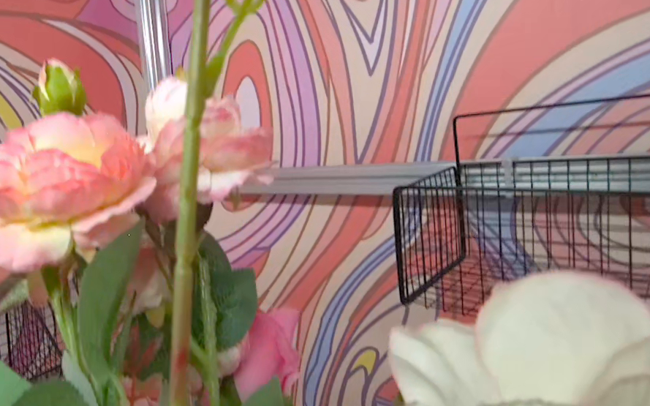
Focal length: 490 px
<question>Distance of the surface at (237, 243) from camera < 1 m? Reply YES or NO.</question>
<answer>YES</answer>
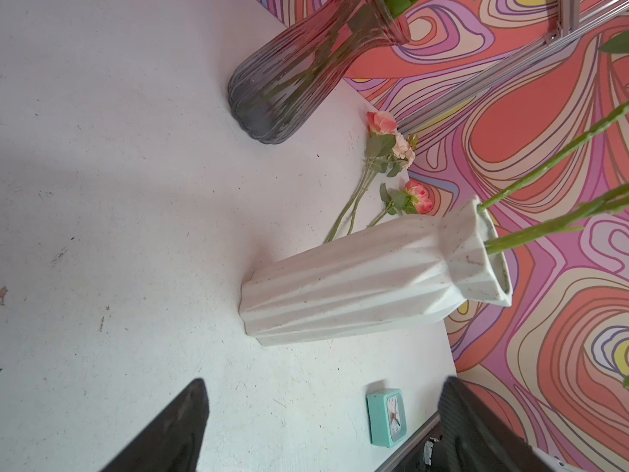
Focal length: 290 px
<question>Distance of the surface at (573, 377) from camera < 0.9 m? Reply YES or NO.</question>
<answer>YES</answer>
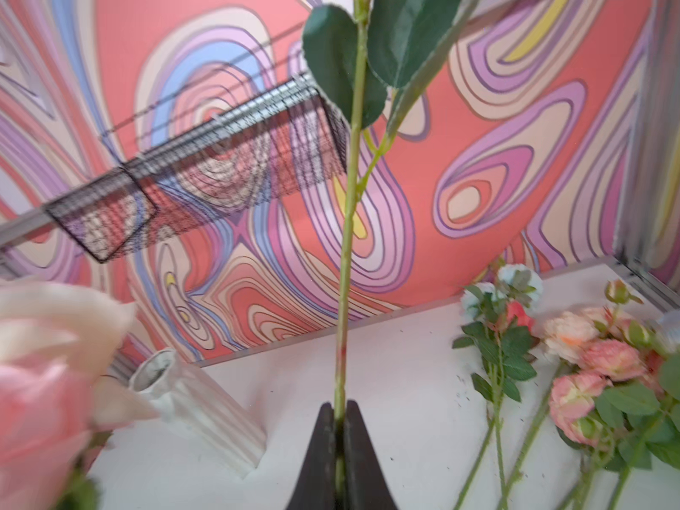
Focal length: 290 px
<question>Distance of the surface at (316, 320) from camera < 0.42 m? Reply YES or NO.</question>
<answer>NO</answer>
